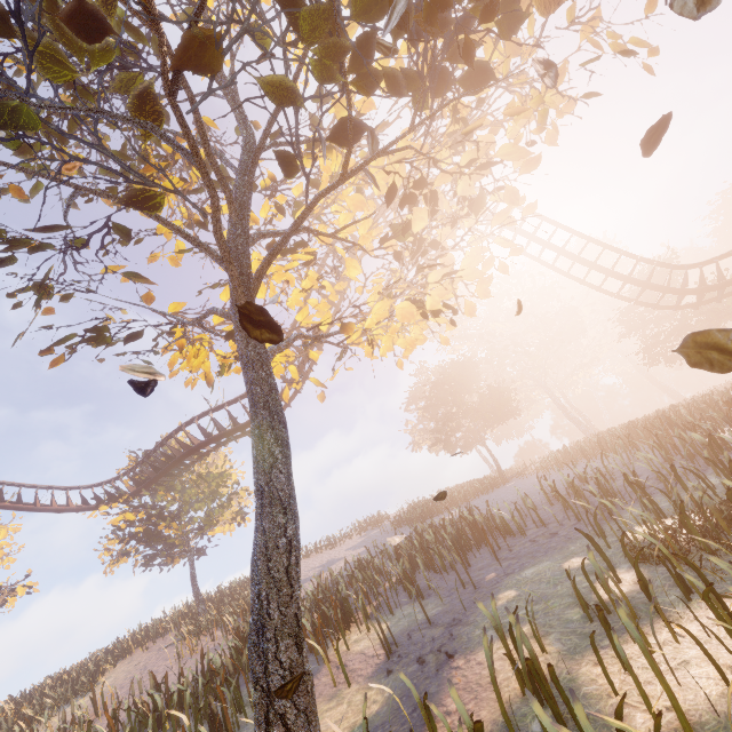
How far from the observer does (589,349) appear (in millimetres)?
46406

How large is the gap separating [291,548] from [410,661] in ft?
16.5

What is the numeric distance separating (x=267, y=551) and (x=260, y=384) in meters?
1.76

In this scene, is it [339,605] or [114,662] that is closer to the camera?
[339,605]

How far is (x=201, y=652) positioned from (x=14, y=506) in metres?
20.2

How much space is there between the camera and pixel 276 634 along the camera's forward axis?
3.23 meters

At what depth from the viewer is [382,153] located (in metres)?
4.43

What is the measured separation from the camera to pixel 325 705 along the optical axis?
6.55 metres

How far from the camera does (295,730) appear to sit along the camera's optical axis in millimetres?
3018

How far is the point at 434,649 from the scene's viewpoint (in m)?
6.71

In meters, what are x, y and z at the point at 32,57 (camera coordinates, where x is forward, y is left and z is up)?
(2.72, 2.48, 2.29)

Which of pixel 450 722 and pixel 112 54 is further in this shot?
pixel 450 722

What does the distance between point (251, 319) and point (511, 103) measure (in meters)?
4.45

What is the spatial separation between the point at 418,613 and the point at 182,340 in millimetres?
8380

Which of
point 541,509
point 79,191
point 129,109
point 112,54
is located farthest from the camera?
point 541,509

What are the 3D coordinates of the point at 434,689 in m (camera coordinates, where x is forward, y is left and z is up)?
(5.46, -1.01, -4.82)

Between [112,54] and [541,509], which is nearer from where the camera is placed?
[112,54]

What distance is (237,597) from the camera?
23266 mm

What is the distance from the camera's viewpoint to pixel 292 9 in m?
3.00

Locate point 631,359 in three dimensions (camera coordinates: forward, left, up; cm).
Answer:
(5438, -3951, 93)

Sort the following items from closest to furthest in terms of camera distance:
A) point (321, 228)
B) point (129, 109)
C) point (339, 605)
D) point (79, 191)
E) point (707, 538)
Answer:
point (129, 109) → point (79, 191) → point (707, 538) → point (321, 228) → point (339, 605)

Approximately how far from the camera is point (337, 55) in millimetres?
3273

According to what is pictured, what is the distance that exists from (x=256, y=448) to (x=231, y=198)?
3.30m
